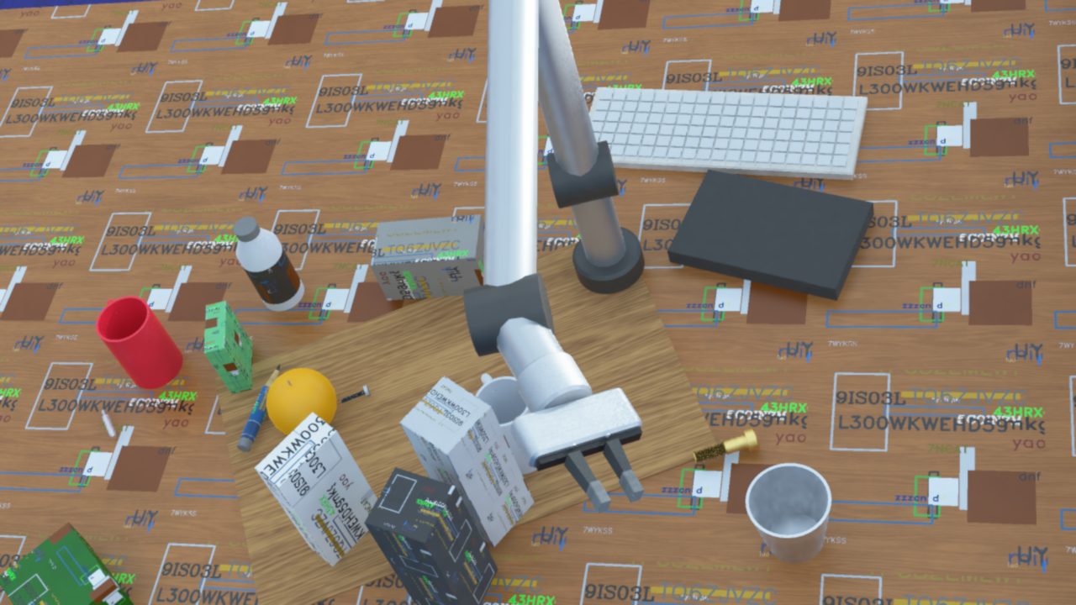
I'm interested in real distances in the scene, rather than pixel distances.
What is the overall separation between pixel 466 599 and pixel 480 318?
0.390 meters

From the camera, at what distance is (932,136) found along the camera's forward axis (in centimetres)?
195.5

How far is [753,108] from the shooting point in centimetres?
202.6

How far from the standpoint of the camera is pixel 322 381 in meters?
1.855

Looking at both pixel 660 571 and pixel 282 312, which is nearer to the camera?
pixel 660 571

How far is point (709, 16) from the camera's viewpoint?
7.118 ft

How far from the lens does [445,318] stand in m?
1.950

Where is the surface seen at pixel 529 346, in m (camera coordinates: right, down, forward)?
(-0.008, 0.039, 1.396)

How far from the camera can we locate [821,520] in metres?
1.586

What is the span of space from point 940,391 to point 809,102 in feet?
1.499

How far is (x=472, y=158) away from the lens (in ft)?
6.912

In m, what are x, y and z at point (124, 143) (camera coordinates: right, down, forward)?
(-0.596, -0.230, 2.278)

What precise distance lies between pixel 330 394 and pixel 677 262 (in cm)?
44.6

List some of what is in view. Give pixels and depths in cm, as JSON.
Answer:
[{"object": "bottle", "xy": [267, 265], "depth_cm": 195.1}, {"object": "bolt", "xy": [730, 446], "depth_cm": 172.9}]

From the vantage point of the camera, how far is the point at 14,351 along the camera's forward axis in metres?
2.080

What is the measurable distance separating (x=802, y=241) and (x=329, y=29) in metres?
0.837

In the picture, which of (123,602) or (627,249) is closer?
(123,602)

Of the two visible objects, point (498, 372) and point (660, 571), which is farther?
point (498, 372)
